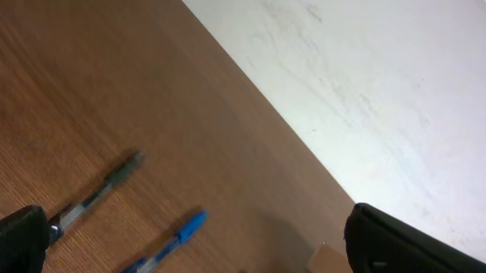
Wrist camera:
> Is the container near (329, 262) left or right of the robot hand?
Right, judging by the image.
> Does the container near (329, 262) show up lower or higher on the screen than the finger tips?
In the picture, the container near (329, 262) appears lower than the finger tips.
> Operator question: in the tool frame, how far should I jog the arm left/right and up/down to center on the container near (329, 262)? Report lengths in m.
You'd move 0.152 m to the right and 0.248 m down.
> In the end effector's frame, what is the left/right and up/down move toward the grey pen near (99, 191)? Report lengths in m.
The alignment correction needed for the grey pen near (99, 191) in gripper coordinates is 0.083 m to the left and 0.099 m down.
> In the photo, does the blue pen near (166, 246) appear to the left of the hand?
yep
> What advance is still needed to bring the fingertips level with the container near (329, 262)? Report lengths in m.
Roughly 0.178 m ahead of the tips.
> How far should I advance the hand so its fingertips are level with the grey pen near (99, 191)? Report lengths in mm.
Around 129 mm to go.
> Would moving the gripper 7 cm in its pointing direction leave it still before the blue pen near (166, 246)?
yep
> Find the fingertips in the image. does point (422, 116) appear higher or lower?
In the image, point (422, 116) appears higher than the fingertips.
